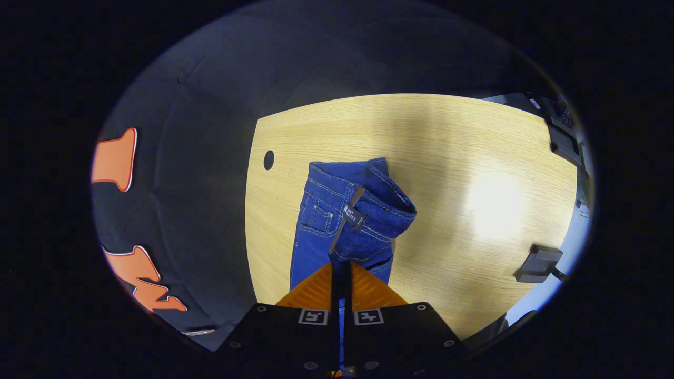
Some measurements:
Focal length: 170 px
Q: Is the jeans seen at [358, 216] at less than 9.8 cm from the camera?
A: no
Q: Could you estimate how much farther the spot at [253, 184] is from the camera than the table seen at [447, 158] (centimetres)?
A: It's 31.2 cm farther away.
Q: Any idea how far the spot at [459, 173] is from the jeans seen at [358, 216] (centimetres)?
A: About 14.5 cm.
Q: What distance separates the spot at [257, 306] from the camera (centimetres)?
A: The depth is 6.2 cm.
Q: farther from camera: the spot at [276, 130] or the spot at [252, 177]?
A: The spot at [252, 177] sits farther back.
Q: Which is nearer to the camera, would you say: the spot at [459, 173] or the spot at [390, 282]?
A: the spot at [459, 173]
